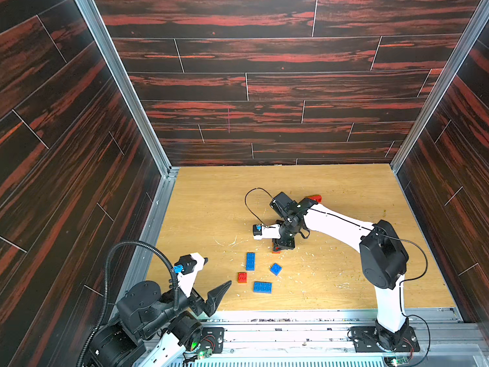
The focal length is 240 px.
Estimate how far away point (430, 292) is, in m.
0.85
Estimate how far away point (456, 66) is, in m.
0.84
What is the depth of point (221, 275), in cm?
89.5
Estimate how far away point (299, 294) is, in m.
0.85
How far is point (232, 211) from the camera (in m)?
1.07
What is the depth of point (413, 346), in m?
0.73
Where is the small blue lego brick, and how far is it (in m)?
(276, 268), 0.884 m
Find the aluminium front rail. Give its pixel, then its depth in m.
(255, 338), 0.769 m
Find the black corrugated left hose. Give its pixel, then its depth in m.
(113, 248), 0.485 m
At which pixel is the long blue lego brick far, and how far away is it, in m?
(250, 264), 0.895 m
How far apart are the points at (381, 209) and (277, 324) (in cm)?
66.2
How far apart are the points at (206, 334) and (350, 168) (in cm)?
96.7
